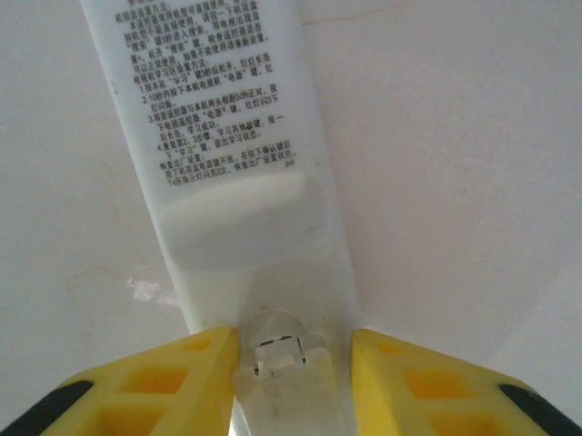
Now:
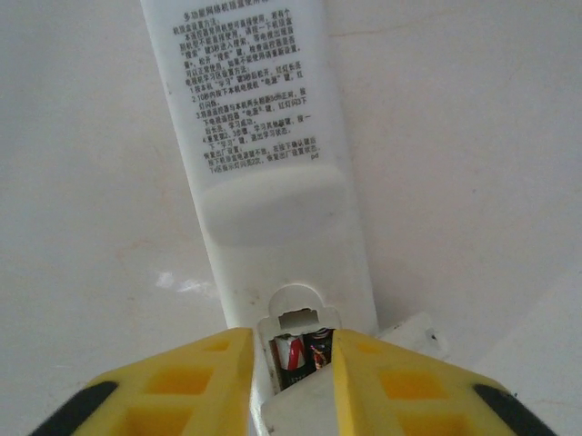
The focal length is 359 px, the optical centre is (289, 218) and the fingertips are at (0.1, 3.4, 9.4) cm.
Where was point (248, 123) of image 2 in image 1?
[211, 127]
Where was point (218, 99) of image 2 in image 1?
[174, 99]
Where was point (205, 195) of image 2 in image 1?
[163, 212]
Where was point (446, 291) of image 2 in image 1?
[439, 303]
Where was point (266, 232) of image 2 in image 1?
[238, 253]
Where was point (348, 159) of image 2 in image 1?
[329, 165]
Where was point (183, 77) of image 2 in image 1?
[130, 74]
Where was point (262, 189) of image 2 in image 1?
[230, 203]
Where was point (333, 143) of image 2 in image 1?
[310, 148]
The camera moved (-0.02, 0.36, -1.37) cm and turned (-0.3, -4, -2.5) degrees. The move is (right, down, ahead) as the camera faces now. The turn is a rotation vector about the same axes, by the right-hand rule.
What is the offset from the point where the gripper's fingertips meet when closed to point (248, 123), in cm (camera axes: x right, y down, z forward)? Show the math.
Match in image 1: (211, 127)
Lens distortion: small
Without the rotation = (211, 127) rotated by (0.3, 4, 2.5) degrees = (241, 123)
Disparity in x = 241 − 248 = -7 px, too small to triangulate
Depth ≈ 9.8 cm
Right of the camera = (x − centre x) × depth / focal length = (248 − 289) × 9.8 / 359 = -1.1 cm
Down from the camera = (y − centre y) × depth / focal length = (123 − 218) × 9.8 / 359 = -2.6 cm
Offset = (right, down, depth) − fingertips = (-1.1, -2.6, 9.8) − (0.1, 3.4, 9.4) = (-1.2, -6.0, 0.4) cm
Is that point where the fingertips would close? no
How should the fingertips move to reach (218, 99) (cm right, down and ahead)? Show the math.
Match in image 1: (174, 99)
Lens distortion: small
Without the rotation = (174, 99) rotated by (0.3, 4, 2.5) degrees = (206, 95)
Disparity in x = 206 − 218 = -12 px
Pixels from centre = 206 − 289 = -83 px
Depth = (focal length × move right − pixels from centre × move ahead) / disparity = (359 × (-0.02) − (-83) × (-1.37)) / (-12) = (-7.18 − 113.71) / (-12) = -120.89 / (-12) = 10.1 cm
Right of the camera = (x − centre x) × depth / focal length = (218 − 289) × 10.1 / 359 = -2.0 cm
Down from the camera = (y − centre y) × depth / focal length = (99 − 218) × 10.1 / 359 = -3.3 cm
Offset = (right, down, depth) − fingertips = (-2.0, -3.3, 10.1) − (0.1, 3.4, 9.4) = (-2.1, -6.7, 0.7) cm
Is that point where the fingertips would close? no
